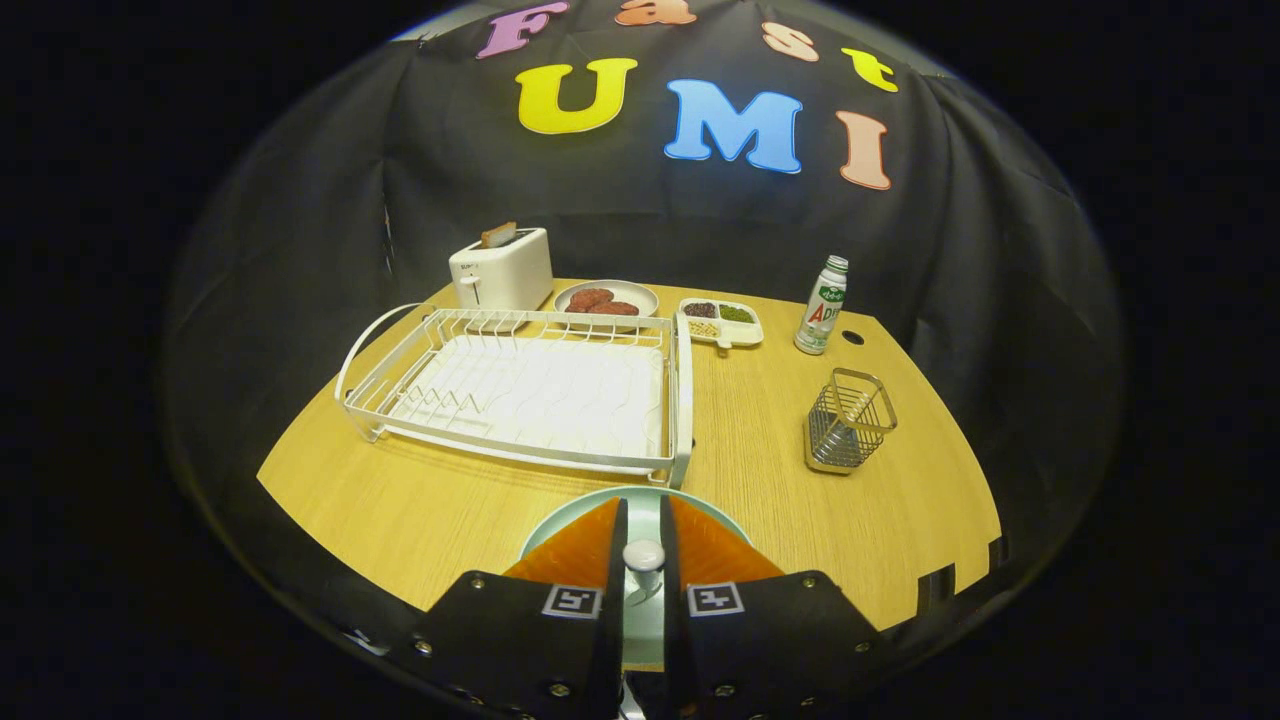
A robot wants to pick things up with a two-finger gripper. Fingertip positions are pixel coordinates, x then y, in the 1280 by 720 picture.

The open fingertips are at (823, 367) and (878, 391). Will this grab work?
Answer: No

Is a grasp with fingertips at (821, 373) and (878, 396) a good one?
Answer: No

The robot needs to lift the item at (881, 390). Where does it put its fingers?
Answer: [[820, 383], [880, 407]]

